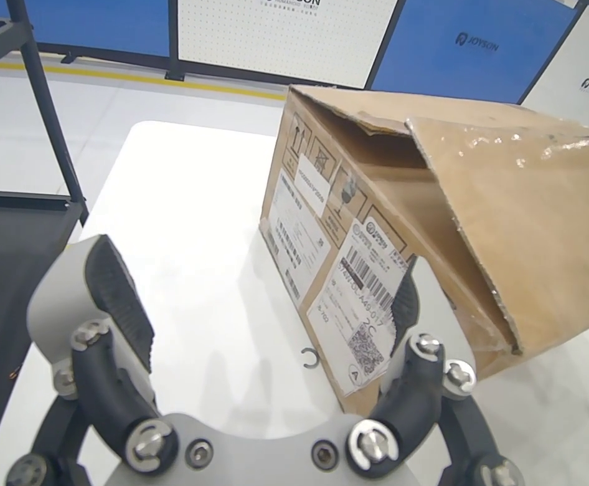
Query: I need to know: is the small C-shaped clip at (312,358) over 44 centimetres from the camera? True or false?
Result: false
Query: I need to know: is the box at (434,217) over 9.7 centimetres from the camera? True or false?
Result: true
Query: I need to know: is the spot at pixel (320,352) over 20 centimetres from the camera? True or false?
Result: true
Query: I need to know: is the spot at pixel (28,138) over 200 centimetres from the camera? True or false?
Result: false
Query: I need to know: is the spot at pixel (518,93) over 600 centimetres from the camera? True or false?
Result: false
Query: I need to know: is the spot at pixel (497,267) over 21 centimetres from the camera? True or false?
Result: false
